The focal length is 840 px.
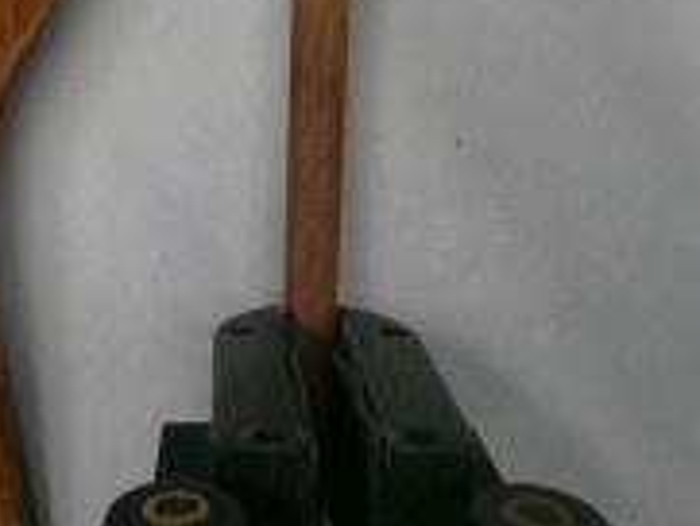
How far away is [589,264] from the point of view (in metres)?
0.113

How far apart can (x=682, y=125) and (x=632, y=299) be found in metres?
0.023

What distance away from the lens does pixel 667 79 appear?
0.114 m

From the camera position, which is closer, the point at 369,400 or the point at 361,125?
the point at 369,400

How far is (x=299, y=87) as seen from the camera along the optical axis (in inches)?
3.55

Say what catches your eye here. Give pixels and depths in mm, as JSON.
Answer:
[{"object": "thin wooden chopstick", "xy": [319, 83], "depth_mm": 87}]

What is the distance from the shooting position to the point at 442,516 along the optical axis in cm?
7.1

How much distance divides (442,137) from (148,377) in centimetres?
4.9

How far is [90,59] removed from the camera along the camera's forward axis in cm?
10.7

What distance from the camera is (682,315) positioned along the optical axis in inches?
4.50

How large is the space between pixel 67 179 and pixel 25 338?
22 mm

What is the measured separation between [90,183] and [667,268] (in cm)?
7.5

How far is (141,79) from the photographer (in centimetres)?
10.8

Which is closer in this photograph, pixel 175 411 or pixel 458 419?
pixel 458 419

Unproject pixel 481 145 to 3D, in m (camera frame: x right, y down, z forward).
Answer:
(0.016, -0.015, 0.112)

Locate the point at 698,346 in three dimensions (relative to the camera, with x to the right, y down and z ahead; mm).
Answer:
(44, 11, 114)

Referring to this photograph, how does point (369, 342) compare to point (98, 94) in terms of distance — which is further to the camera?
point (98, 94)

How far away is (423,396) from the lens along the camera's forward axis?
78 mm
